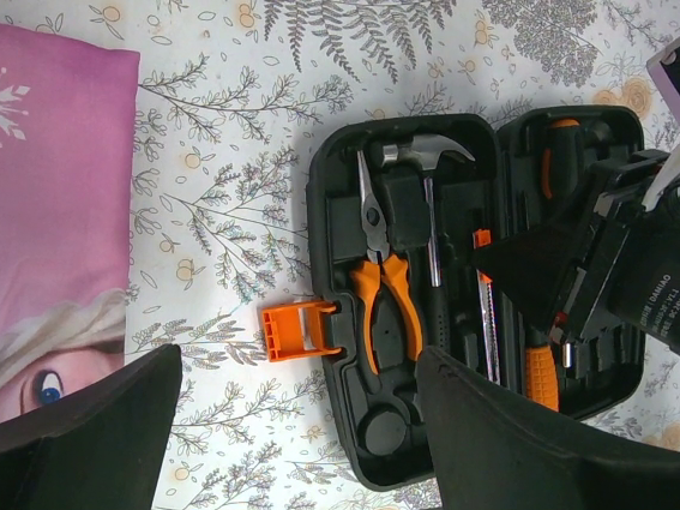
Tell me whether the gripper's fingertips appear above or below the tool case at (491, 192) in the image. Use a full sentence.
The gripper's fingertips appear below the tool case at (491, 192) in the image.

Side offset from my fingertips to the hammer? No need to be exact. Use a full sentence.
The left/right gap between the gripper fingers and the hammer measures 0.08m to the right.

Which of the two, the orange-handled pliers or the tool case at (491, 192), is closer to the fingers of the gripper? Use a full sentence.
Considering the orange-handled pliers and the tool case, the one nearest the gripper tips turns out to be the orange-handled pliers.

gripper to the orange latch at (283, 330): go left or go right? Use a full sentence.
From the hand's current position, the orange latch at (283, 330) is to the left.

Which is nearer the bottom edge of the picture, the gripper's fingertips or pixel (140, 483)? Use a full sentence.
Pixel (140, 483) is closer to the bottom edge than the gripper's fingertips.

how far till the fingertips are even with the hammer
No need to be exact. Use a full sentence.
The axial distance from the jaws to the hammer is 0.20m.

